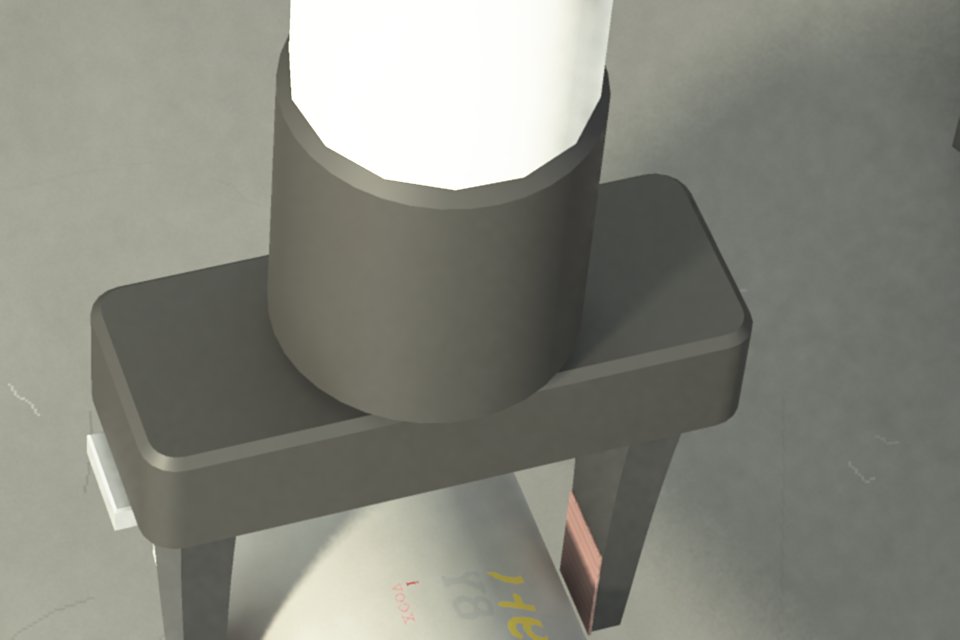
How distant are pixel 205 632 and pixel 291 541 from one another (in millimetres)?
33

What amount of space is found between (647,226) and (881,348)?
24.1 centimetres

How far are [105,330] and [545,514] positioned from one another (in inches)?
10.12

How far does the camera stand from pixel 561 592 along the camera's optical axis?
0.817 meters

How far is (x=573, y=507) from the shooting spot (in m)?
0.815

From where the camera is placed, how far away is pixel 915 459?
3.211ft

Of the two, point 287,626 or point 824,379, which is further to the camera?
point 824,379

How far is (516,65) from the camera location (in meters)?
0.659

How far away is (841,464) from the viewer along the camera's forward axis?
0.978 metres

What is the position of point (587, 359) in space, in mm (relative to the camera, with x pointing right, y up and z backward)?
(19, -7, -737)

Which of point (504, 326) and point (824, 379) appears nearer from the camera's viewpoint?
point (504, 326)

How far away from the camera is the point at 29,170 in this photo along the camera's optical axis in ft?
3.306

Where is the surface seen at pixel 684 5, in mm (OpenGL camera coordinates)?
(50, 78, -1023)

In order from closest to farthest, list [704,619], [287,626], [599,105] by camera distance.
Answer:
[599,105]
[287,626]
[704,619]

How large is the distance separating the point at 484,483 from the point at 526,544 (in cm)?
1.5

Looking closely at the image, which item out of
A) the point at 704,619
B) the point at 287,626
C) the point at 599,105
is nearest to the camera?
the point at 599,105

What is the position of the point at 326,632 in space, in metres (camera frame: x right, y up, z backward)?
(-0.029, -0.060, -0.790)

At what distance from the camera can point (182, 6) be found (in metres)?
1.024

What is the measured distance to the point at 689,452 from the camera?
98.0 centimetres

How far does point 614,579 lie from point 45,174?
25.1 centimetres

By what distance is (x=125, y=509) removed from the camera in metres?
0.741

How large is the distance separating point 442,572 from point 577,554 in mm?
36
